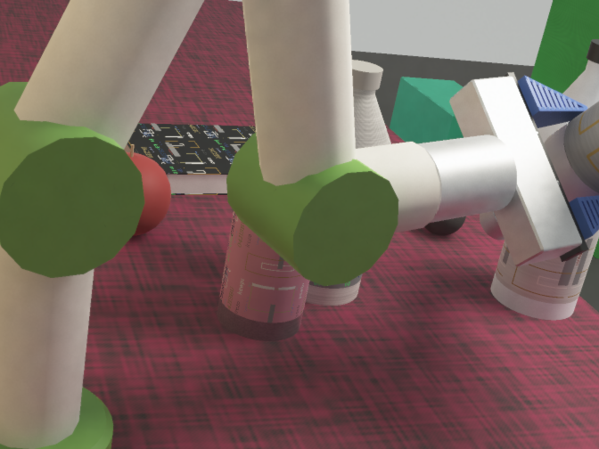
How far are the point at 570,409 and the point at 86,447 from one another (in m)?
0.342

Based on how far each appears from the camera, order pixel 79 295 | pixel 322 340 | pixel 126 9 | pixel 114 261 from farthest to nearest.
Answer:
pixel 114 261 → pixel 322 340 → pixel 79 295 → pixel 126 9

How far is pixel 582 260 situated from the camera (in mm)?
758

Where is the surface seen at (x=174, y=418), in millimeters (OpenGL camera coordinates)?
(-74, -115, -568)

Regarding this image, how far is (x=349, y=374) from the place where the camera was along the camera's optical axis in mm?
647

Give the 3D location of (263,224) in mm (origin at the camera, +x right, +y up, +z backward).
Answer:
(-19, 0, -511)

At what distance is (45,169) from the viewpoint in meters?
0.393

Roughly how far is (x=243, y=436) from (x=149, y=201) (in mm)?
245

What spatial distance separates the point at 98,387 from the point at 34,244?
0.199m

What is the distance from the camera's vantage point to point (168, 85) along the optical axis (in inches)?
46.00

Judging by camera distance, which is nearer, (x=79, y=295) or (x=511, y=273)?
(x=79, y=295)

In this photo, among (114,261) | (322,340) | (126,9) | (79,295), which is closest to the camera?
(126,9)

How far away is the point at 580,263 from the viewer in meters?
0.758

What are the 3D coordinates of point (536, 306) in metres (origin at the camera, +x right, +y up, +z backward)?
(0.187, -0.065, -0.769)

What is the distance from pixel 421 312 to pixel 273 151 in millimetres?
299

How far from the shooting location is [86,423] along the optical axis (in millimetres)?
492

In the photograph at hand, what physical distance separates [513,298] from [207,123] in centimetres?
43.4

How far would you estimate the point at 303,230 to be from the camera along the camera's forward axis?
486 millimetres

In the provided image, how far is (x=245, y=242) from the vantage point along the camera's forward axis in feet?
2.106

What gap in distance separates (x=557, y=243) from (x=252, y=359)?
21.1 centimetres

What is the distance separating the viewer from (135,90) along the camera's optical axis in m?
0.412

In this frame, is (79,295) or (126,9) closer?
(126,9)

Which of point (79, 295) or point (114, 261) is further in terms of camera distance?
point (114, 261)
